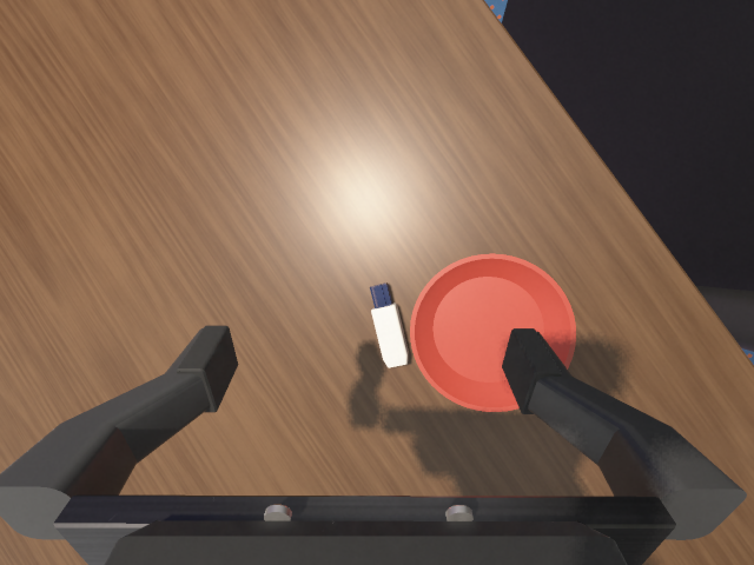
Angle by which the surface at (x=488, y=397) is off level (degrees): 47 degrees
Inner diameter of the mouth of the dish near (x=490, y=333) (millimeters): 93 mm
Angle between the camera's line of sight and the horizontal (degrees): 80 degrees
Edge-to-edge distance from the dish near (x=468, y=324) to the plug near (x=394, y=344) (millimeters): 6 mm
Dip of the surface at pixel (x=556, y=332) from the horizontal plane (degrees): 46 degrees
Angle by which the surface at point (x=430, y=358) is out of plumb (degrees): 43 degrees
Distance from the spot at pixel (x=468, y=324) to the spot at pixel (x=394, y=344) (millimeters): 51 mm
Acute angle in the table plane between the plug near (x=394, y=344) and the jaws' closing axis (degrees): 75 degrees
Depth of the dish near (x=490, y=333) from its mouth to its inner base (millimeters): 13 mm
